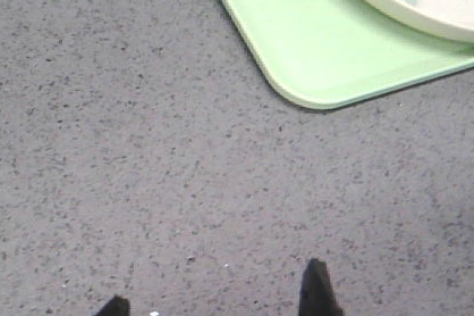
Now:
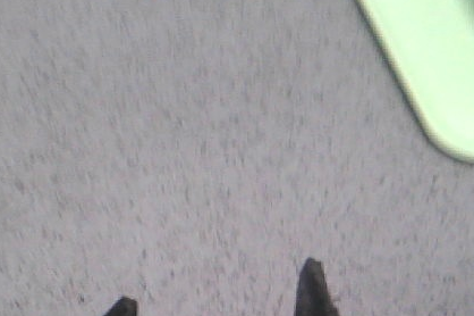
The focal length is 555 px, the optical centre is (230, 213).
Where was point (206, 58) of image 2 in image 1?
[30, 13]
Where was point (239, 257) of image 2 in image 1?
[83, 228]
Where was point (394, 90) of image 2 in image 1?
[235, 40]
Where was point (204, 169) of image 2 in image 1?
[36, 136]
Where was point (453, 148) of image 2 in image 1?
[295, 96]
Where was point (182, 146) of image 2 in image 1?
[7, 112]
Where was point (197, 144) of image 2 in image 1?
[26, 109]
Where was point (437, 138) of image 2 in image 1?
[280, 87]
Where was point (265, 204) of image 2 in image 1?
[109, 168]
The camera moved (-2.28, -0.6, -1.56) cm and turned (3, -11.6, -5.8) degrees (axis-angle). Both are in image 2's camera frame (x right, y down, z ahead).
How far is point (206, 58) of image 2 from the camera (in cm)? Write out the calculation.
Same point in image 1: (30, 13)
Lens distortion: small
Without the rotation = (30, 13) rotated by (-3, 11.6, 5.8) degrees = (170, 41)
Parallax in x = 170 − 206 = -36 px
Pixels from centre = 170 − 230 = -60 px
Depth = (focal length × move right − pixels from centre × move ahead) / parallax = (555 × (-2.28) − (-60) × (-1.56)) / (-36) = (-1265.4 − 93.6) / (-36) = -1359 / (-36) = 37.8 cm
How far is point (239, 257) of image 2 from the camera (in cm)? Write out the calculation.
Same point in image 1: (83, 228)
Lens distortion: small
Without the rotation = (83, 228) rotated by (-3, 11.6, 5.8) degrees = (196, 247)
Parallax in x = 196 − 239 = -43 px
Pixels from centre = 196 − 230 = -34 px
Depth = (focal length × move right − pixels from centre × move ahead) / parallax = (555 × (-2.28) − (-34) × (-1.56)) / (-43) = (-1265.4 − 53.04) / (-43) = -1318.44 / (-43) = 30.7 cm
